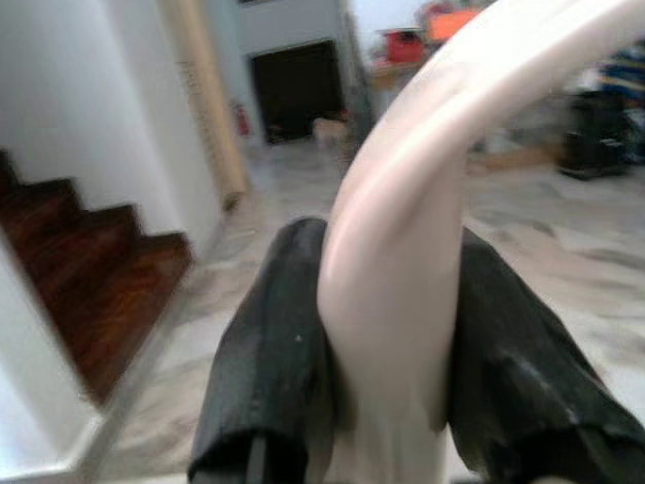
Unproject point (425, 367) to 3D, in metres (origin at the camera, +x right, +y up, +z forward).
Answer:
(0.015, -0.018, 0.061)

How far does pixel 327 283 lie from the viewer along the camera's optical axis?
0.190 ft

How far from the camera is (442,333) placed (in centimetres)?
6.1

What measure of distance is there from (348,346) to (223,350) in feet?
0.057

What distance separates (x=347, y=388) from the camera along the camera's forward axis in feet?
0.202

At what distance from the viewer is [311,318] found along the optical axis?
0.192ft

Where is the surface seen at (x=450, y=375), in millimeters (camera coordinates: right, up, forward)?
(20, -21, 65)

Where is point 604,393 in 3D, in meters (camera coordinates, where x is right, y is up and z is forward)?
(0.042, -0.023, 0.062)

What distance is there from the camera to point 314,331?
57 millimetres

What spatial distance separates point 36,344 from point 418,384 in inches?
44.12

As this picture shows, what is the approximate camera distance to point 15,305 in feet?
2.995

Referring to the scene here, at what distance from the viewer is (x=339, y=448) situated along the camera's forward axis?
68mm

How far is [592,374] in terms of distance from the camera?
60 millimetres

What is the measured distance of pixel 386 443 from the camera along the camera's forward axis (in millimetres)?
67

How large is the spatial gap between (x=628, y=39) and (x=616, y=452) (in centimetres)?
5.6

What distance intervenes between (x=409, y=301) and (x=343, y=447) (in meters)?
0.029

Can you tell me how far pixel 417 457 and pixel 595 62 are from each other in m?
0.065
